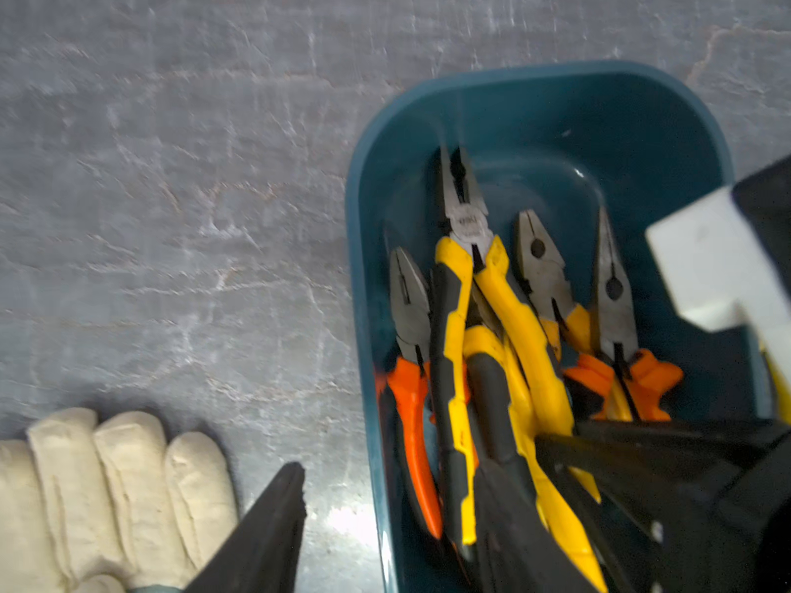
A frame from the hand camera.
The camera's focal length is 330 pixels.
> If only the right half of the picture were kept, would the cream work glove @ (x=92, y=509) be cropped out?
Yes.
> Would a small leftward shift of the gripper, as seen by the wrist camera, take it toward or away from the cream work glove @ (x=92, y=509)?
Toward.
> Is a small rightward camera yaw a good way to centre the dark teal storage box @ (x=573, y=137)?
Yes.
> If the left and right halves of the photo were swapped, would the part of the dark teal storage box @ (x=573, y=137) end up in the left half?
Yes.
